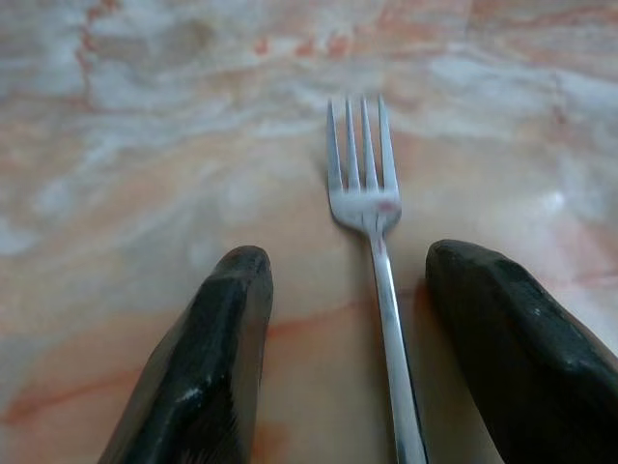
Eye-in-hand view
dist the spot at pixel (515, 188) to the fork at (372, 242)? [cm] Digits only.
5.6

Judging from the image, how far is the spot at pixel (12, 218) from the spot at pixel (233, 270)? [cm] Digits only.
9.5

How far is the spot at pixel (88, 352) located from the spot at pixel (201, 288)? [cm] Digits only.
4.2

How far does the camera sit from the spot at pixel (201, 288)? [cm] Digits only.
8.2

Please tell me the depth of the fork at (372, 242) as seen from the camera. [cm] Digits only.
11.6

